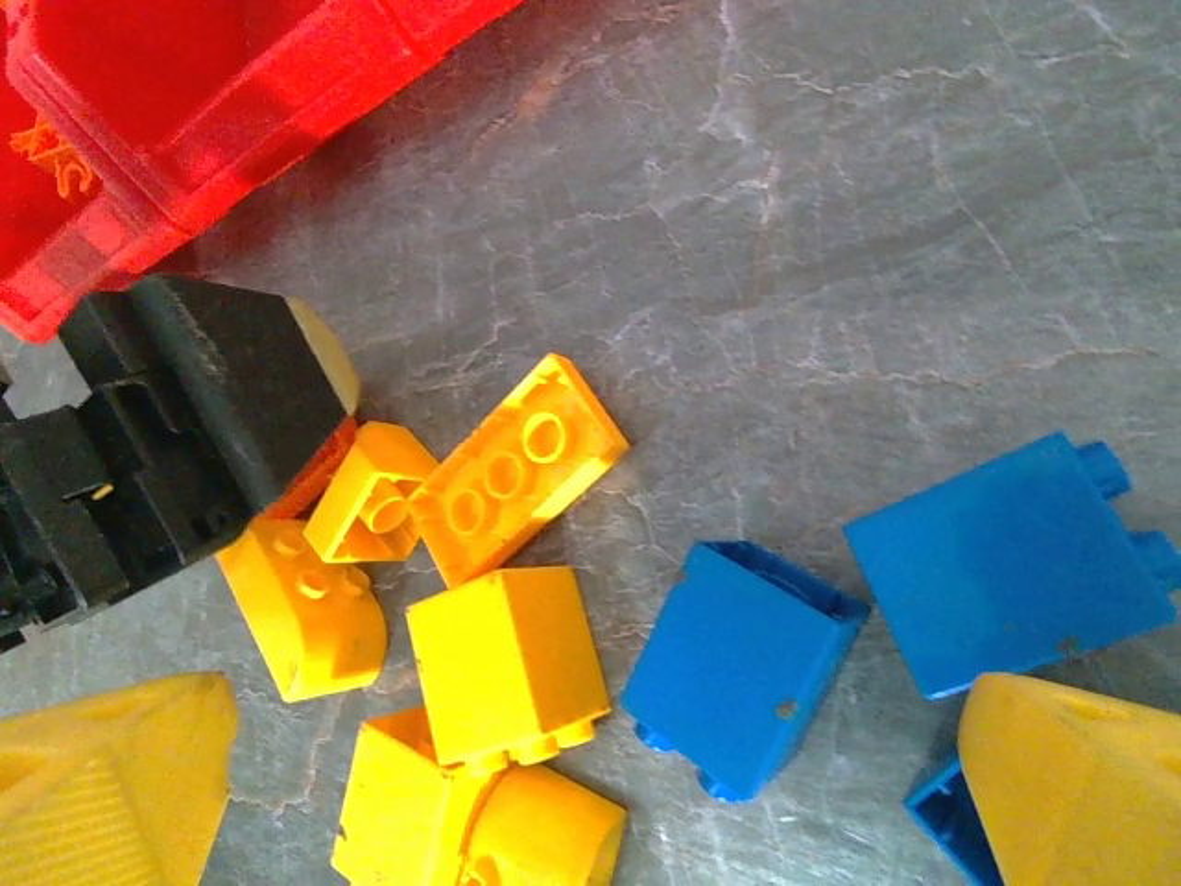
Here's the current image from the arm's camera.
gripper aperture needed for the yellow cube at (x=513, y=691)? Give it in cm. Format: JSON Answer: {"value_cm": 4.3}
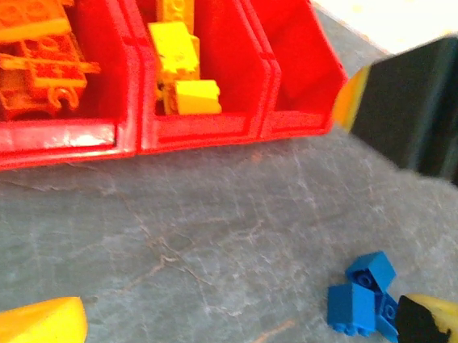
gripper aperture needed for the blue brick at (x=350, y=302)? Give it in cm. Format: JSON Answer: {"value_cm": 4.4}
